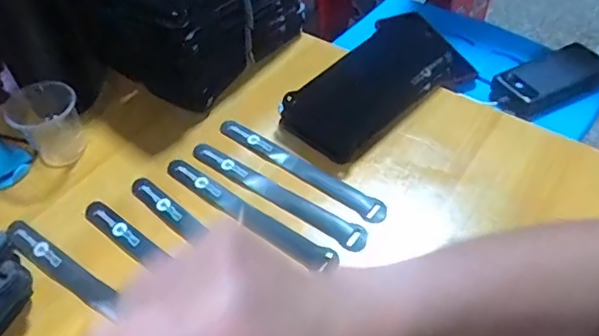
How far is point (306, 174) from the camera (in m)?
0.534
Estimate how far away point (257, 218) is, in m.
0.483
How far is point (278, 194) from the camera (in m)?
0.507
